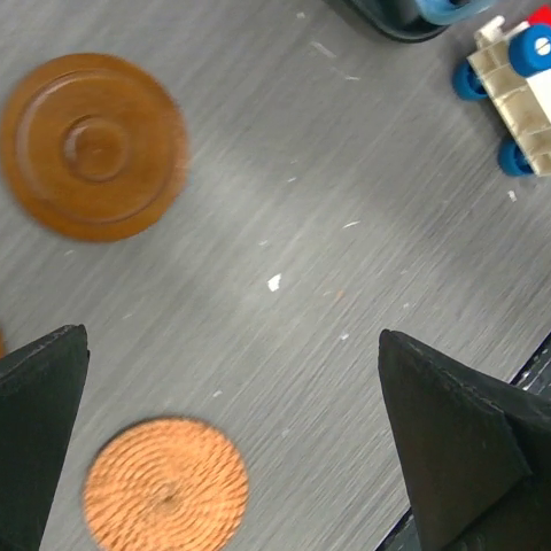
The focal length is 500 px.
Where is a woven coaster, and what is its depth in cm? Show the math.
Position in the image: (167, 496)
Endpoints: (84, 483), (248, 483)
Size in pixels = 248 - 84 = 164 px
Real size ~ 10.8 cm
Depth = focal length * real size / size in pixels = 500 * 10.8 / 164 = 32.9 cm
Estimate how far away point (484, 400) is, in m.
0.089
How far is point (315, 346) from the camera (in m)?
0.340
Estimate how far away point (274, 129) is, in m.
0.319
